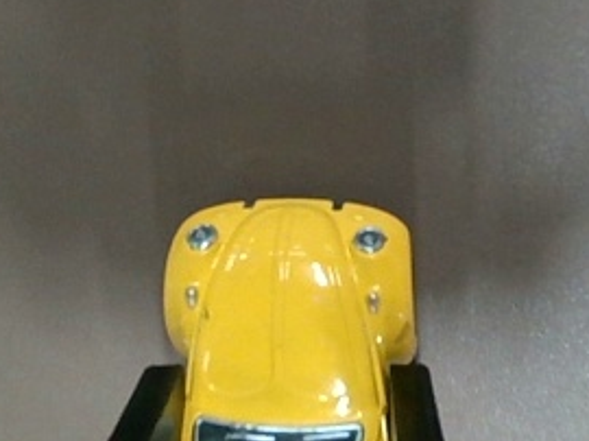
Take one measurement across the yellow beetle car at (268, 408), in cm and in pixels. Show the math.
True size ~ 3.4 cm
Opposite edges: (184, 408), (389, 408)
Apparent size = 389 - 184 = 205 px
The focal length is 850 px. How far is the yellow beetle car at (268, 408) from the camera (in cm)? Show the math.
Distance from the camera = focal length * true size / apparent size = 850 * 3.4 / 205 = 14.1 cm
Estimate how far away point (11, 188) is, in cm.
17.2
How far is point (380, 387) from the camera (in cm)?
14.2
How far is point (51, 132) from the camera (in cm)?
16.9
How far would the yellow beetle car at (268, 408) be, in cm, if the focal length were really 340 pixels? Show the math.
Distance from the camera = focal length * true size / apparent size = 340 * 3.4 / 205 = 5.6 cm
